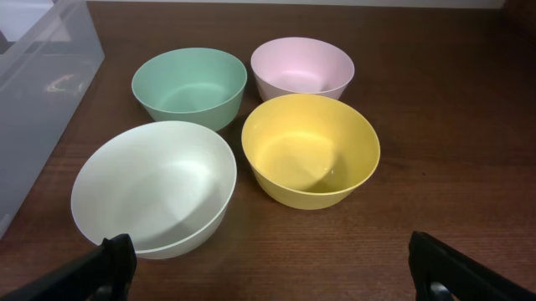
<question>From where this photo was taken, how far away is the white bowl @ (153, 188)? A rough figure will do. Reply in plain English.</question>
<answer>Close to 25 cm.</answer>
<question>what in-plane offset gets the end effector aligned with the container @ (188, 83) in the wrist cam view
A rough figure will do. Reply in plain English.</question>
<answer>Slide 10 cm to the left and 0 cm up.</answer>
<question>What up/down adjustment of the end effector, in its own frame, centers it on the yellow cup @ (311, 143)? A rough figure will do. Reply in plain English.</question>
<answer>The up/down offset of the yellow cup @ (311, 143) from the tool axis, in the gripper's own frame, is 5 cm down.</answer>
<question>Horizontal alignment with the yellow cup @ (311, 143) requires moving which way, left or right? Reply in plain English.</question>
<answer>Easy: right.</answer>
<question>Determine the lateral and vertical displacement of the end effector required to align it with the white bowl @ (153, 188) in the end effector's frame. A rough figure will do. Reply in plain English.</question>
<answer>The in-plane displacement from the gripper axis to the white bowl @ (153, 188) amounts to 10 cm to the left and 7 cm down.</answer>
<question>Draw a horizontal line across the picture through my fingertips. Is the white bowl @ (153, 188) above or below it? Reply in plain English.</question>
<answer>The white bowl @ (153, 188) appears above the fingertips in the picture.</answer>
